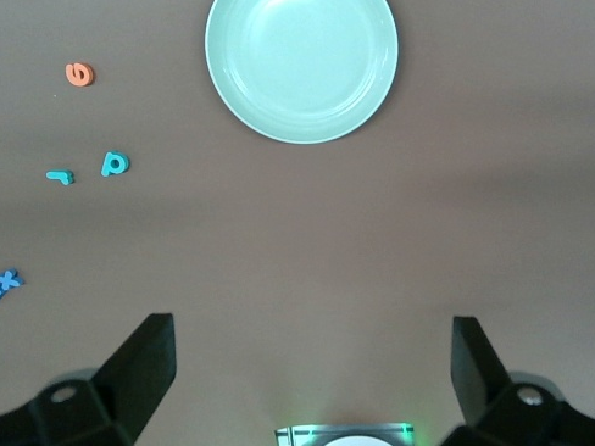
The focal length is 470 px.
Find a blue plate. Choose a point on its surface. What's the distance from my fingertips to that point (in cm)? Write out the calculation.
Where the fingertips would meet: pixel (318, 327), depth ≈ 16.4 cm
Blue plate: pixel (301, 34), depth ≈ 50.1 cm
Forward = object depth - fingertip depth = 50.1 - 16.4 = 33.7 cm
Right of the fingertips ≈ -4.0 cm
Down from the fingertips ≈ -18.8 cm
Straight-line distance = √(forward² + right² + down²) = √(33.7² + (-4.0)² + (-18.8)²) = 38.8 cm
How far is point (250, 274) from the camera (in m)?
0.596
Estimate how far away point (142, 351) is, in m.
0.126
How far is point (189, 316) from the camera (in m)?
0.617
